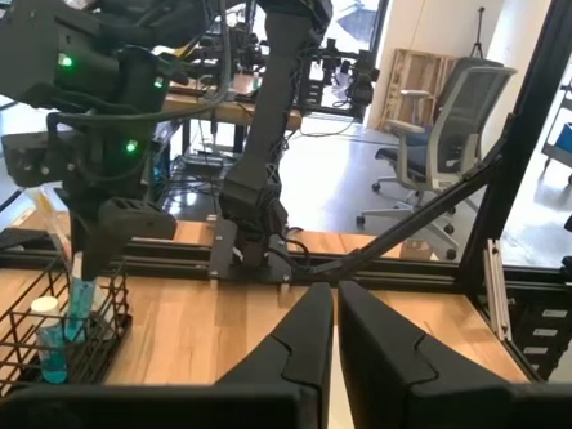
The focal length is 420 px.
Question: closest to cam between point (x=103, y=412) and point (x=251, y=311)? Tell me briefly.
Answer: Pretty sure it's point (x=103, y=412).

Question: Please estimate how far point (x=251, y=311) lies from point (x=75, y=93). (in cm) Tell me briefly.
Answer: ~36.5 centimeters

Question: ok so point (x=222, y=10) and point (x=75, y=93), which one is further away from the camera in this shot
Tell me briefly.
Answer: That would be point (x=222, y=10).

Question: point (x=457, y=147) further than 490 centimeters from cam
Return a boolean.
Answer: false

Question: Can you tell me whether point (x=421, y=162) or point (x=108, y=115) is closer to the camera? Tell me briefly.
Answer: Point (x=108, y=115).

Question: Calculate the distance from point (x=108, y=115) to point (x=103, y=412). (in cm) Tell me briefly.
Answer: Just about 34.8 centimeters.

